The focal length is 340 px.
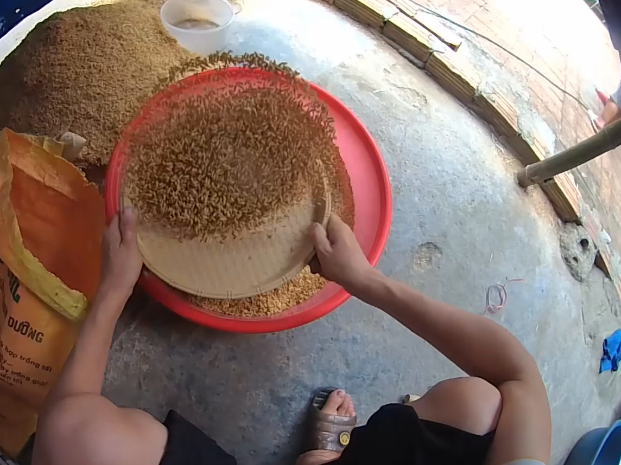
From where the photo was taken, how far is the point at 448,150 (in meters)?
0.826

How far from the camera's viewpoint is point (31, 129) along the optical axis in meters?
0.467

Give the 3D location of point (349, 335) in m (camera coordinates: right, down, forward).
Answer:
(0.081, 0.195, 0.619)

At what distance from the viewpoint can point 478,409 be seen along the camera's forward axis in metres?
0.245

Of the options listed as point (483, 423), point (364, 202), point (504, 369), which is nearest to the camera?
point (483, 423)

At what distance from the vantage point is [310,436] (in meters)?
0.522

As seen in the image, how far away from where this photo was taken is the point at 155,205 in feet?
1.115

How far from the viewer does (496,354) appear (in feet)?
1.004

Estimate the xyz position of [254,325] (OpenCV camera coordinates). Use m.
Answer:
(-0.077, 0.131, 0.454)

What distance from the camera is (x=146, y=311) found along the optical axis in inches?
21.25

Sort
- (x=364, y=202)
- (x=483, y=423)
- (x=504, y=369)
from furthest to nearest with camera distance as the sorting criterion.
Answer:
(x=364, y=202) → (x=504, y=369) → (x=483, y=423)

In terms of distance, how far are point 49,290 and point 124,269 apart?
0.334 feet

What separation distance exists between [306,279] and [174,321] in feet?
0.814

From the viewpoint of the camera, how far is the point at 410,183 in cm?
75.6

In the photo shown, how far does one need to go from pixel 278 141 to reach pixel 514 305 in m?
0.759

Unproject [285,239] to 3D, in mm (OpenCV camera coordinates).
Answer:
(-32, 9, 429)

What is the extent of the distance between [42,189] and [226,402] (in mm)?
500

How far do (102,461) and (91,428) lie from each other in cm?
2.8

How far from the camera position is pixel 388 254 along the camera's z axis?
2.258 feet

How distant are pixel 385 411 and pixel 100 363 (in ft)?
1.040

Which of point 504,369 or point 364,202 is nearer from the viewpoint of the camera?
point 504,369
